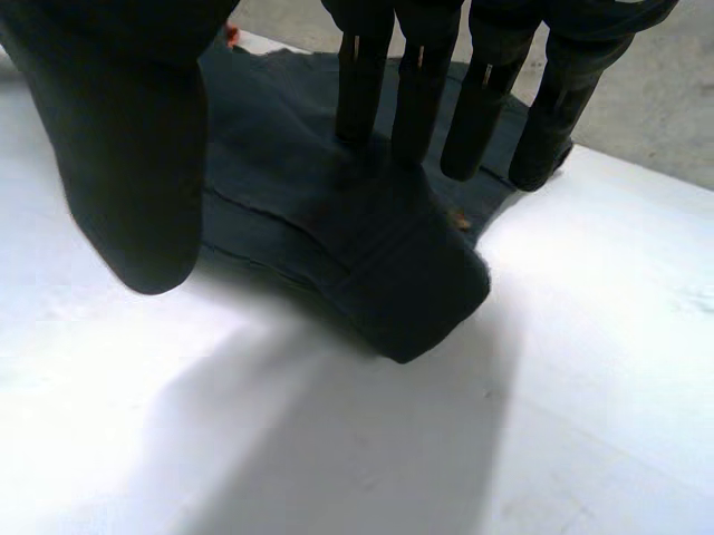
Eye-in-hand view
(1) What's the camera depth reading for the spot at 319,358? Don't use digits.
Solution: one hundred sixty-eight millimetres
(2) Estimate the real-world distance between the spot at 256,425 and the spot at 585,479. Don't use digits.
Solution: one hundred thirteen millimetres
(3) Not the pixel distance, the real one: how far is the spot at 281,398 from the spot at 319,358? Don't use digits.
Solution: twenty-four millimetres
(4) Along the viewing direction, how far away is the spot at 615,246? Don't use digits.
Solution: three hundred sixteen millimetres
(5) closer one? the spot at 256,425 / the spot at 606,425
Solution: the spot at 256,425
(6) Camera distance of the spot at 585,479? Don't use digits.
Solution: one hundred forty-eight millimetres
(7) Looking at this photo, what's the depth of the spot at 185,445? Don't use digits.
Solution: one hundred thirty millimetres
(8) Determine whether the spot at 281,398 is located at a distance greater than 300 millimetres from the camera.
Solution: no
